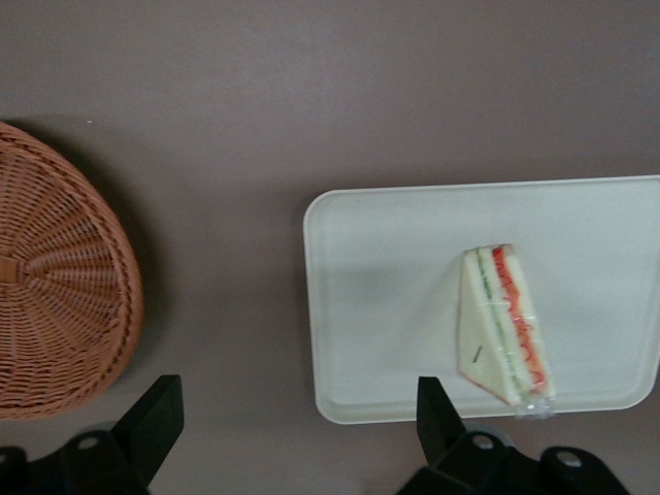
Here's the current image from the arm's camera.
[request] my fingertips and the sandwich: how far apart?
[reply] 25.8 centimeters.
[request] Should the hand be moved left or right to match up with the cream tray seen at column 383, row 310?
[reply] Right.
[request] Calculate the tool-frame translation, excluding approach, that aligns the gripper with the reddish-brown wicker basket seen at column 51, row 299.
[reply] Left 26.7 centimeters / down 3.2 centimeters.
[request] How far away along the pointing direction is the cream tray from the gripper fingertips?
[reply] 25.4 centimeters.
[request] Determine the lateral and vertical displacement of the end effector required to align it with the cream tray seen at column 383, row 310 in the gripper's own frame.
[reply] Right 6.7 centimeters / down 5.2 centimeters.
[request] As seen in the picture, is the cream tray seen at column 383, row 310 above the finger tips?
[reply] Yes.
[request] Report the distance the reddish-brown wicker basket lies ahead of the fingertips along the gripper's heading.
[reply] 23.1 centimeters.
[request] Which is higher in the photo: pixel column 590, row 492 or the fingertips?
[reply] The fingertips.
